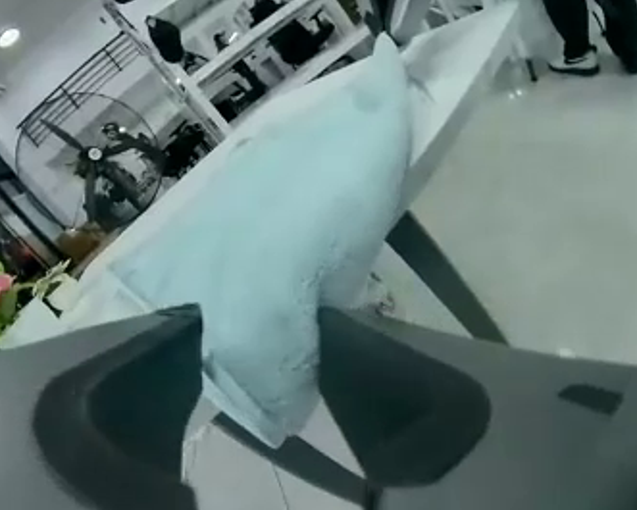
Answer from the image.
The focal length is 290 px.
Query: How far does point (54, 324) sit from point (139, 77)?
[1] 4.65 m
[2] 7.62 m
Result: 2
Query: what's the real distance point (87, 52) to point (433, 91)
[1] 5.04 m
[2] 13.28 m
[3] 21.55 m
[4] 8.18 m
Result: 4
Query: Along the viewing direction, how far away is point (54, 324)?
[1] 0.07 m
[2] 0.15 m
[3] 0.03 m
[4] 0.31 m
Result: 4
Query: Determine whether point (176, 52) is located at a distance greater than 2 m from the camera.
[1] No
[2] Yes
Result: 1
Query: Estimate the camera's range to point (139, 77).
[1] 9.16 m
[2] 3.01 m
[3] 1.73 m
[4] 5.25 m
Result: 4
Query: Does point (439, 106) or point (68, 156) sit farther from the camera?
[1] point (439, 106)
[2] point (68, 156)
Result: 2
